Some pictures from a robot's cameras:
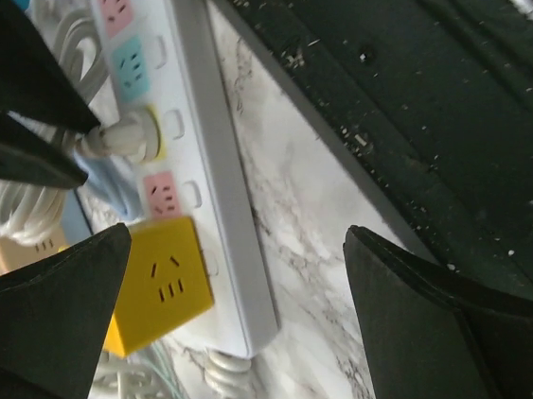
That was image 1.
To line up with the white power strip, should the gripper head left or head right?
left

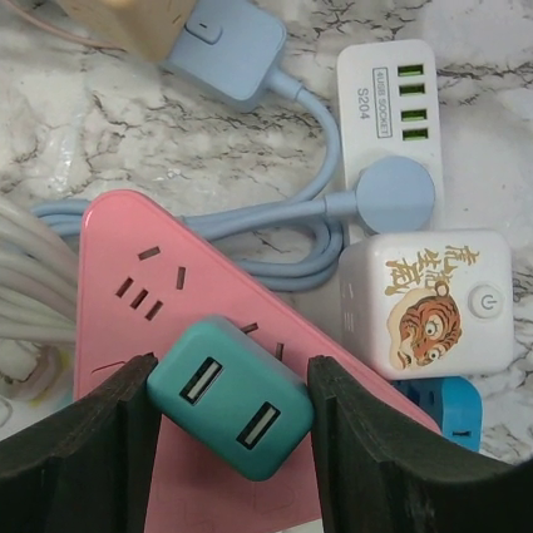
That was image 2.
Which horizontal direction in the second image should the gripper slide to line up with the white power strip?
right

